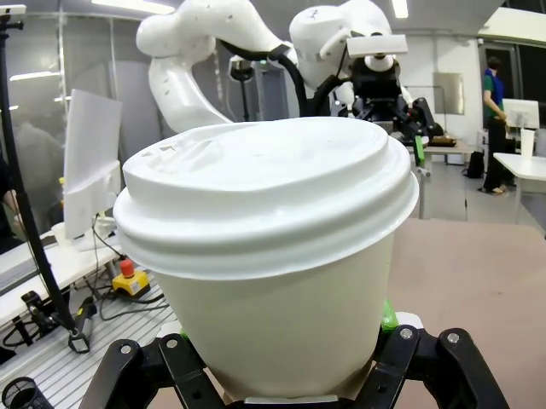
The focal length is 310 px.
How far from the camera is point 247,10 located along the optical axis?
0.53 meters

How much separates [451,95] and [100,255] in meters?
5.57

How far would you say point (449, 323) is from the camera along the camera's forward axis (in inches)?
14.35

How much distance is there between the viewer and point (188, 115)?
65.8 cm

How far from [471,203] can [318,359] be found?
3.74 meters

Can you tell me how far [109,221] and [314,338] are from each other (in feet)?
3.77

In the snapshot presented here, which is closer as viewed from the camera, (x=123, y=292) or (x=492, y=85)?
(x=123, y=292)

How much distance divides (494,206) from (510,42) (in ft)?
11.40

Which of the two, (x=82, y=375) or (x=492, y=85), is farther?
(x=492, y=85)

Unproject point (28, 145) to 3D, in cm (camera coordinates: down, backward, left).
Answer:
(-57.8, -205.8, 212.2)

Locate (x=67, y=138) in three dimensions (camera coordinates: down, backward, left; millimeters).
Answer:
(-166, -582, 464)

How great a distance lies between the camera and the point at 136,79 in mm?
2969

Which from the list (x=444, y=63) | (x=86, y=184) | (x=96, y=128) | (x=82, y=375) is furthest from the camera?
(x=444, y=63)

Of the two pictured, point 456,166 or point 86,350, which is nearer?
point 86,350

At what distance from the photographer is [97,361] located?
54.3cm

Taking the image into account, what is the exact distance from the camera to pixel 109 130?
98.4cm

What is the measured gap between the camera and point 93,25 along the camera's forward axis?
2310mm

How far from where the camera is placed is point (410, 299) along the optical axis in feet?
1.43

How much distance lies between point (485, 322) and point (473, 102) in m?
5.51

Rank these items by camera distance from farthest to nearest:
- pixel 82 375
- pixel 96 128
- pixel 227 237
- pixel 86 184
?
pixel 96 128 → pixel 86 184 → pixel 82 375 → pixel 227 237

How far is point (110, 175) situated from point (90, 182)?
0.719ft

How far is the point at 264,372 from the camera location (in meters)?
0.08

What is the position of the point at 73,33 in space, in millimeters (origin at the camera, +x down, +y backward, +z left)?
(-1688, -2153, 1885)
